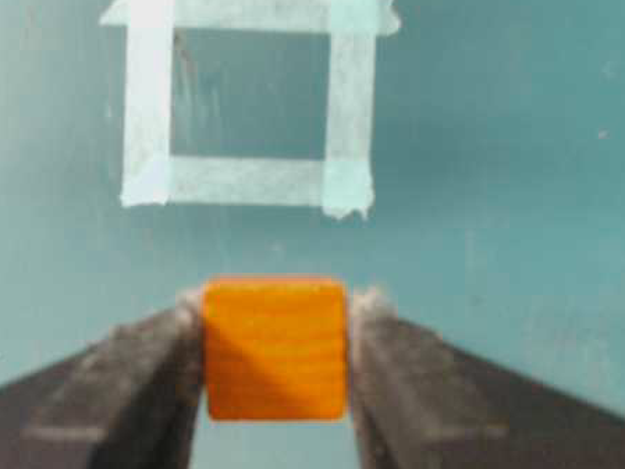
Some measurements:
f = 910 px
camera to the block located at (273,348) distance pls 145 millimetres
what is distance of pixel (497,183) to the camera 245 millimetres
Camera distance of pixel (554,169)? 246 millimetres
